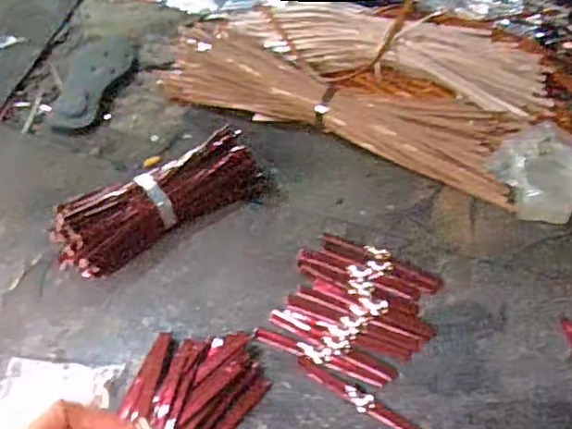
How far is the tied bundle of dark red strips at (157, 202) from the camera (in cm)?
71.9
